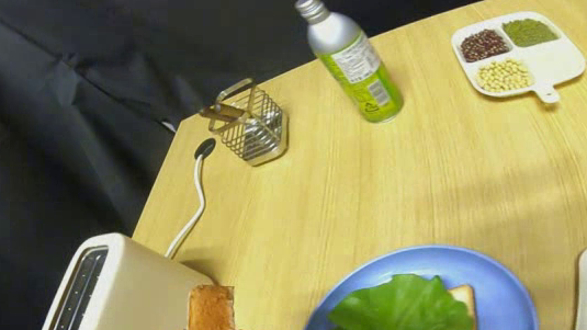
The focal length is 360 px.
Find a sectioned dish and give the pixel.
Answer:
(516, 57)

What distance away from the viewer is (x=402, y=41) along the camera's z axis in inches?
21.67

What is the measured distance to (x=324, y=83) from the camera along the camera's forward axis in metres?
0.604

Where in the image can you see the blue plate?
[509, 317]

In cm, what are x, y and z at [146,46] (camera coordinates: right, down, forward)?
(-38.4, -38.3, 88.1)

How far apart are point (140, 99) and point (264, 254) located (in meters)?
0.814

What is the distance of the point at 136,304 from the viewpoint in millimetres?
301

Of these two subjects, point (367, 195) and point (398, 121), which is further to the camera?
point (398, 121)

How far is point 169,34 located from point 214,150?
0.411m

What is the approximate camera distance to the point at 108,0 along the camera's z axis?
71.5cm

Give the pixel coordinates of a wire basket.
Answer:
[251, 123]

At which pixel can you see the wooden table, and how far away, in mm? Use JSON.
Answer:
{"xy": [466, 165], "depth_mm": 353}

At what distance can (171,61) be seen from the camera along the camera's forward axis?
0.933 m

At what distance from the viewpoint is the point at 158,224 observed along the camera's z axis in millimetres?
617

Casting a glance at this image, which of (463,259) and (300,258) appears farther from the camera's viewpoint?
(300,258)

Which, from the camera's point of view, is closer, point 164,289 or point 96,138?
point 164,289

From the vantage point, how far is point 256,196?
20.30 inches

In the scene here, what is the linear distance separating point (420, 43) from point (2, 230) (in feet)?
3.547

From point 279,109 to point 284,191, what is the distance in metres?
0.167

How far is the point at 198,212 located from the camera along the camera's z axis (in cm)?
56.0

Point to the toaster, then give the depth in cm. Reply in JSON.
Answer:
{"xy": [110, 313], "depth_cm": 27.3}

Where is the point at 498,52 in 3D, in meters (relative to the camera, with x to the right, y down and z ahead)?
(0.273, -0.167, 0.390)

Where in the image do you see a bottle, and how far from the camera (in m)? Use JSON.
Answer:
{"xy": [356, 63], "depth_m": 0.387}
